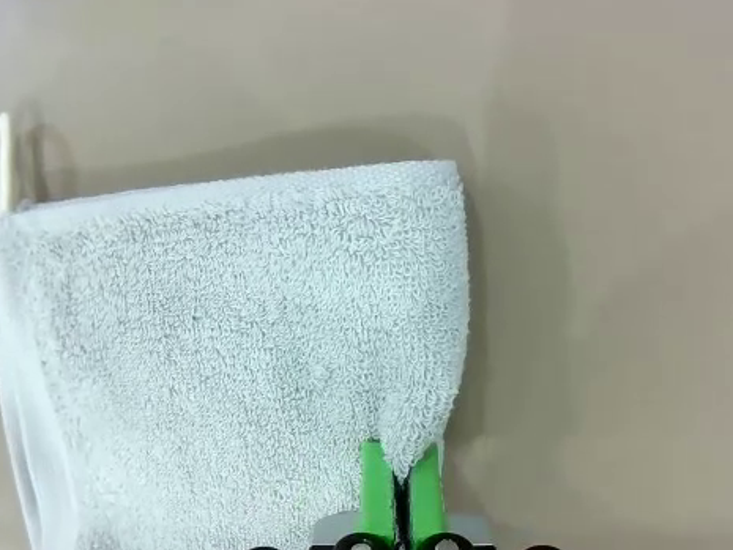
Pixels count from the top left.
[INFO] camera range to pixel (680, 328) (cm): 14.3
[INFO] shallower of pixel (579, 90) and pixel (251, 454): pixel (579, 90)
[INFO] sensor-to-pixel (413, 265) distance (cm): 14.5
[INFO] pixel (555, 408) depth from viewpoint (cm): 15.5
